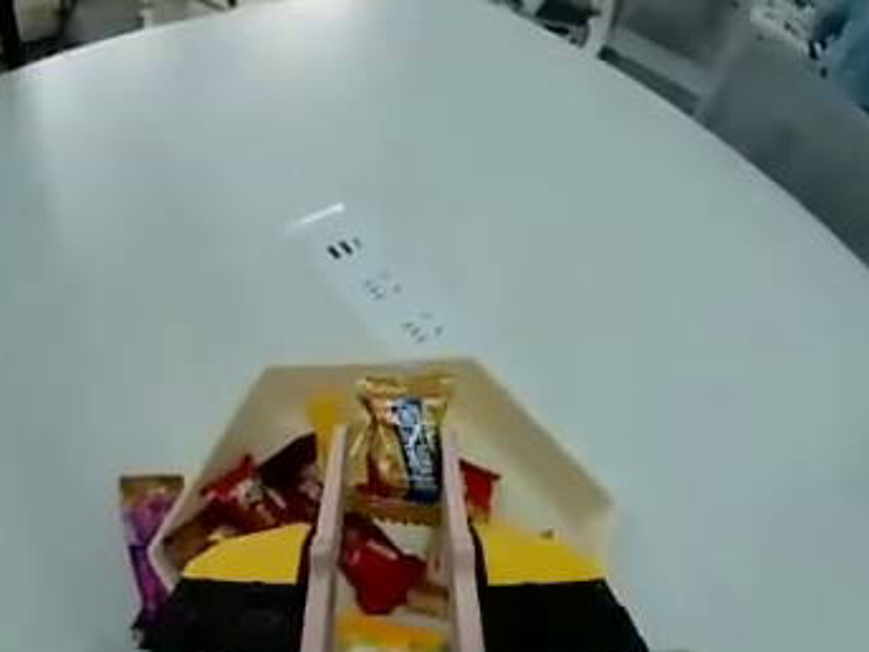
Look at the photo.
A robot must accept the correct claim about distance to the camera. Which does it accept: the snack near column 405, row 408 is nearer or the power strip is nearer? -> the snack is nearer
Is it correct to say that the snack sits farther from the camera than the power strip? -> no
